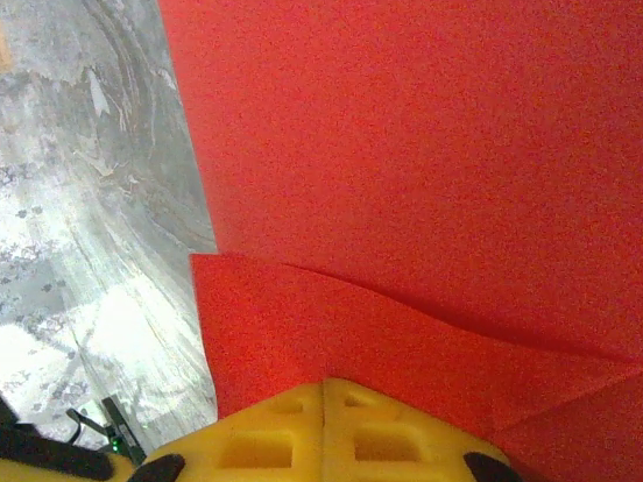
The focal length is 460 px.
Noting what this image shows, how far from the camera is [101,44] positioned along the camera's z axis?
0.15m

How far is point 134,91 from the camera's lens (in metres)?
0.14

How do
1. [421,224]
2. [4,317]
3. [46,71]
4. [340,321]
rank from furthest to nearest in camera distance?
[4,317]
[46,71]
[340,321]
[421,224]

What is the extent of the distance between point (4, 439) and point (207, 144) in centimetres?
7.6

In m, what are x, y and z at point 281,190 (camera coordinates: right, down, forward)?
(-0.008, -0.010, 0.089)

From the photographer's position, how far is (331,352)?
3.58 inches

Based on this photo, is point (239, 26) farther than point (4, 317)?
No

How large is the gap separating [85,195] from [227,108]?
0.670ft

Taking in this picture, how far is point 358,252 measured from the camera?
76mm

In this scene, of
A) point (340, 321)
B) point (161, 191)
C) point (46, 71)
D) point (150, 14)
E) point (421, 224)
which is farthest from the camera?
point (46, 71)

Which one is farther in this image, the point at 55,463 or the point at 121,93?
the point at 121,93

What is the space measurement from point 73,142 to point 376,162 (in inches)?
9.11

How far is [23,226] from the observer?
640 mm

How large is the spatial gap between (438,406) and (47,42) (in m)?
0.25

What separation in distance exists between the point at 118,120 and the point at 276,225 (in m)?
0.10

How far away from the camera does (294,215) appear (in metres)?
0.09

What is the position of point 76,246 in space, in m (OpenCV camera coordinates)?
(-0.198, 0.004, 0.364)

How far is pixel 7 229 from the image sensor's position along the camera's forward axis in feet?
2.07

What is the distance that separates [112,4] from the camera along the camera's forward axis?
13.3 cm

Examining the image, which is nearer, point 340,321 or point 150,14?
point 340,321

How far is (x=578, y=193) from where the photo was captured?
1.78 inches

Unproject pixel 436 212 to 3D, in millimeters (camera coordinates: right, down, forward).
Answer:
(15, -4, 60)

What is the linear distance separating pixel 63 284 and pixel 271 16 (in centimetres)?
62.1
